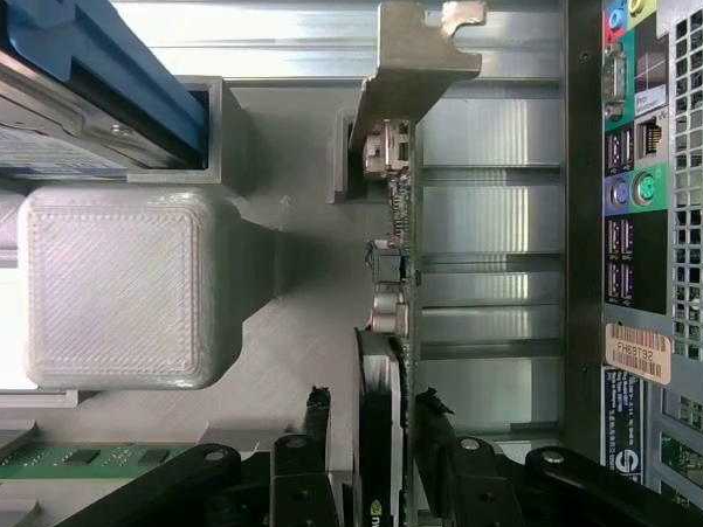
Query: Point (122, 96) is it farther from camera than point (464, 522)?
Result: yes
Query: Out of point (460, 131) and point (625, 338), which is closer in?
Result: point (625, 338)
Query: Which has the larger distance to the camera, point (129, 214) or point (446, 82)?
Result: point (446, 82)
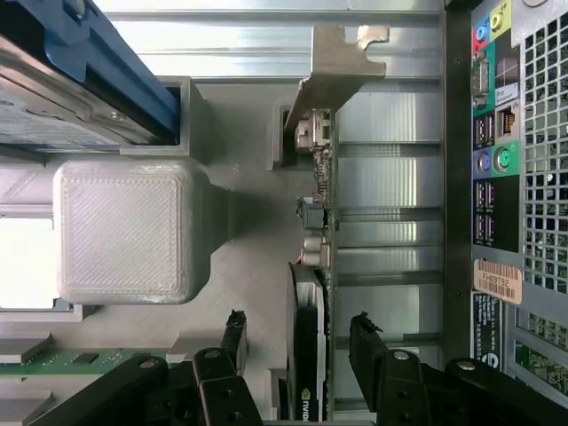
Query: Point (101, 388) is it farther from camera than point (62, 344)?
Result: no
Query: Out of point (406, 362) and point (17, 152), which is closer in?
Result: point (406, 362)
